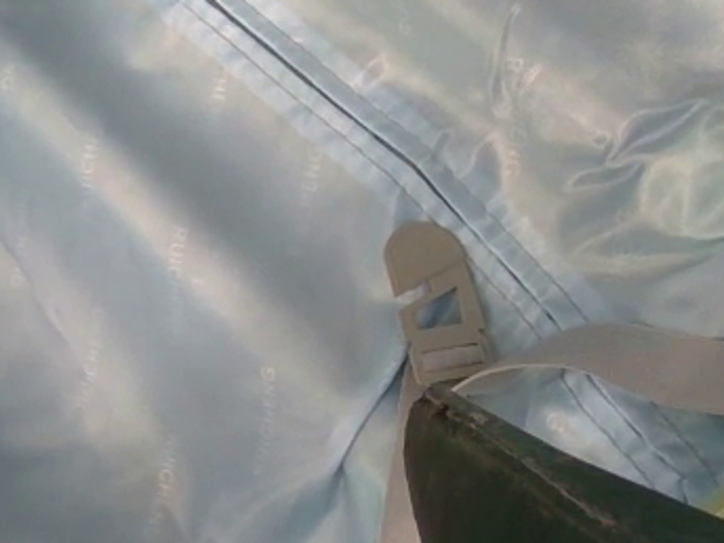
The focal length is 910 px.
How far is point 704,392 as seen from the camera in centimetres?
28.4

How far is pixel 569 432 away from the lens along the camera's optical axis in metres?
0.31

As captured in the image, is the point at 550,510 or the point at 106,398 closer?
the point at 550,510

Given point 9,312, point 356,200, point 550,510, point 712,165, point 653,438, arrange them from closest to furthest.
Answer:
point 550,510 → point 653,438 → point 712,165 → point 356,200 → point 9,312

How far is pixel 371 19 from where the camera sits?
35.4cm

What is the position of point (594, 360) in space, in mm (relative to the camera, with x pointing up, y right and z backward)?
(-28, 69, -303)

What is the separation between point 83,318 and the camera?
0.38m

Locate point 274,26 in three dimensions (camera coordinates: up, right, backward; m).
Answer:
(0.098, -0.036, -0.368)

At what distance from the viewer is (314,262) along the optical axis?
0.35 m

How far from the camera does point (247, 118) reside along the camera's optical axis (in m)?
0.37

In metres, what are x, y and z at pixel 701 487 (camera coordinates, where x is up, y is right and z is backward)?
(-0.060, 0.090, -0.274)

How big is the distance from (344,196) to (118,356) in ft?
0.38

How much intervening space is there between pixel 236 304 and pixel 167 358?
0.132 ft

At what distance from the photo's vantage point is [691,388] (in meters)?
0.29

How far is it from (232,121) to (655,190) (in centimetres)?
15.7

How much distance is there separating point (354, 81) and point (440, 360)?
4.41 inches

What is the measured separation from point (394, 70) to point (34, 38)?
15.7 centimetres

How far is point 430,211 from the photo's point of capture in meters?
0.35

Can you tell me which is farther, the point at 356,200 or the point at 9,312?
the point at 9,312

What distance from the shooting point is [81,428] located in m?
0.38

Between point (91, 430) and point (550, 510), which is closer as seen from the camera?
point (550, 510)

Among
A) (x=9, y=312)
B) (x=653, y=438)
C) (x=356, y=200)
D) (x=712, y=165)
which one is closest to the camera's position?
(x=653, y=438)

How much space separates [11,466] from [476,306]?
8.07 inches
